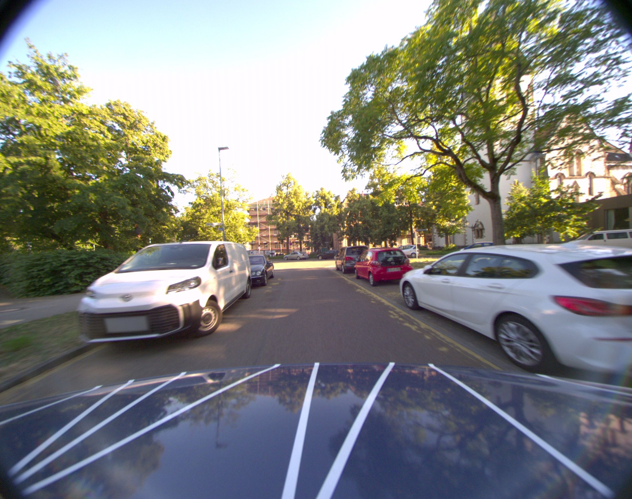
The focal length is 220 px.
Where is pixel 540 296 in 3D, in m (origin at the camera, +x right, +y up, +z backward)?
(2.50, -0.50, -2.48)

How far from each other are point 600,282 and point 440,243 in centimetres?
4397

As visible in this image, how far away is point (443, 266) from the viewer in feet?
13.8

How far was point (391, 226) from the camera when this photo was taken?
3279cm

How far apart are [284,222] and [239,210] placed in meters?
17.2

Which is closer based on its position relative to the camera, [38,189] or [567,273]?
[567,273]

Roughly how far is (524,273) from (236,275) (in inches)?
233

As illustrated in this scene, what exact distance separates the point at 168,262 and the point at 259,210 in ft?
204

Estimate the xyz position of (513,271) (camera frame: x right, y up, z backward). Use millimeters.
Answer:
(2534, -245, -2861)

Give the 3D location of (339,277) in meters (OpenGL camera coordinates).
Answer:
(1.32, -1.49, -13.04)

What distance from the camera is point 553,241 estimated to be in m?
29.4

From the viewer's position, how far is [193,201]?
106 feet

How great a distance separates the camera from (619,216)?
26969 mm

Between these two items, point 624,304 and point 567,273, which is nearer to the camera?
point 624,304

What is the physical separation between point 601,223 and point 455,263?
36.6 meters

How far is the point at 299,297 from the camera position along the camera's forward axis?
25.7ft

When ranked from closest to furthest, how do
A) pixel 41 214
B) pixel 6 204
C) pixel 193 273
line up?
pixel 193 273
pixel 6 204
pixel 41 214

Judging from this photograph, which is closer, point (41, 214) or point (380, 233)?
point (41, 214)

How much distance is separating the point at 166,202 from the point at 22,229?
7955 millimetres

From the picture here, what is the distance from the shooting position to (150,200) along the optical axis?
1495 cm

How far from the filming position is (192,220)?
25.5m

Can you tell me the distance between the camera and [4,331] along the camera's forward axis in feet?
17.2

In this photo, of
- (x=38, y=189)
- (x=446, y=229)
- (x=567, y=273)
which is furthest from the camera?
(x=446, y=229)
